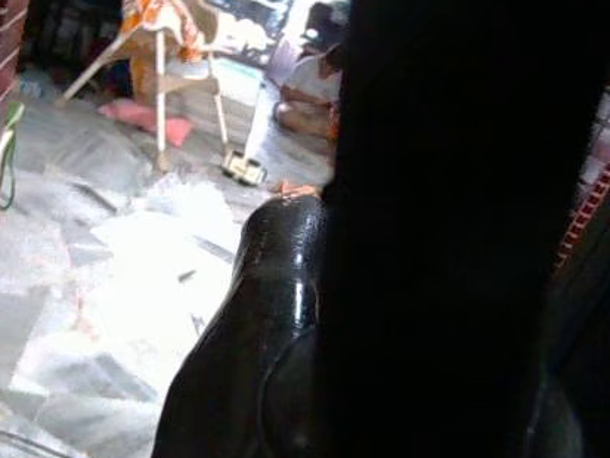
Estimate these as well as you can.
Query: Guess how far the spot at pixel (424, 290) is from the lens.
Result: That's 2.4 in.
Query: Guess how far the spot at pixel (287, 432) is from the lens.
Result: That's 2.7 in.
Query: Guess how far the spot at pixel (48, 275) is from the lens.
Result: That's 61.6 in.
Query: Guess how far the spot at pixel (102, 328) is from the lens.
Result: That's 57.9 in.
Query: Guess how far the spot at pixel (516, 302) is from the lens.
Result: That's 2.4 in.
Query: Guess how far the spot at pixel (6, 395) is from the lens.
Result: That's 47.2 in.
